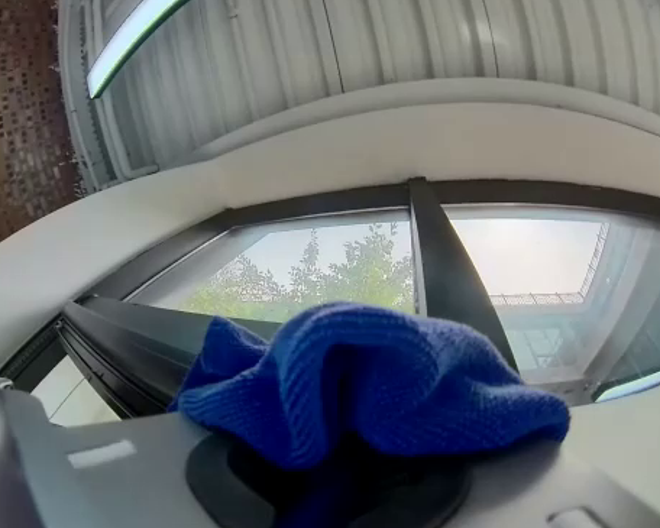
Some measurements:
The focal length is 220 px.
1. Is the spot at (466, 217) in front of the spot at (236, 347), as seen from the camera? Return a boolean.
False
2. The spot at (385, 187) vs the spot at (204, 96): is the first one nearer the camera? Return a boolean.
True
3. Taking the spot at (371, 154) as the reference, how far behind it is the spot at (285, 206) in depth? Answer in centimetres.
Approx. 19.8 centimeters.
4. How far into the scene is the spot at (462, 182), counting from the camera? Answer in centimetres.
Approx. 75.3 centimeters.
5. Work out how far the spot at (466, 217) is from the spot at (236, 347). Answer in centimetres.
Approx. 88.6 centimeters.
